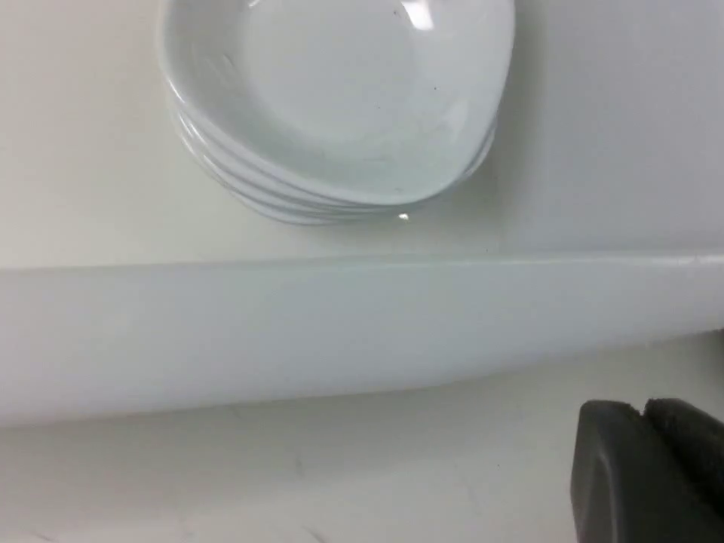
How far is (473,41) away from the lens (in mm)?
268

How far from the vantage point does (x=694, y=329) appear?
0.586 ft

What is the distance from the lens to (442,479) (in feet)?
0.987

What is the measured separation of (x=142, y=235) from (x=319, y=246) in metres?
0.074

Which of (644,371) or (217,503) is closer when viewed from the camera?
(217,503)

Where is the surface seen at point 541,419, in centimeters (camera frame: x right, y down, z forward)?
(8.4, 7.0, 32.0)

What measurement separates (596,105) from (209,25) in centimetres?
15.1

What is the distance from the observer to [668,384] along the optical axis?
34.3 centimetres

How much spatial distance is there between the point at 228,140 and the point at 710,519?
183 mm

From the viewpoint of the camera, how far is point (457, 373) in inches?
6.25

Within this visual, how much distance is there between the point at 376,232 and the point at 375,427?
87 mm

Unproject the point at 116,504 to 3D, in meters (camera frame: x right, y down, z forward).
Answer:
(-0.094, 0.090, 0.263)

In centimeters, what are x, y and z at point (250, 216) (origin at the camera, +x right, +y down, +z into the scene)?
(-4.8, -2.4, 29.5)

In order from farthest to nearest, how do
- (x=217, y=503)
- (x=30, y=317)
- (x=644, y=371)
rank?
1. (x=644, y=371)
2. (x=217, y=503)
3. (x=30, y=317)

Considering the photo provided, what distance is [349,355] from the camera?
0.147 m

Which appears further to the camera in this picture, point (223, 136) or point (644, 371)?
point (644, 371)

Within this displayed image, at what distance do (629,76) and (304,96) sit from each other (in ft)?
0.399

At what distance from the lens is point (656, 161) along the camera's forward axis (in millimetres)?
243

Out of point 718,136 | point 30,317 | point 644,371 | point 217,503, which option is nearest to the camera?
point 30,317

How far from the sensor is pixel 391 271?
6.09 inches

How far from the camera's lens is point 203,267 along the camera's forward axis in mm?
141

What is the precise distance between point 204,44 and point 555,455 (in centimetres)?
23.4
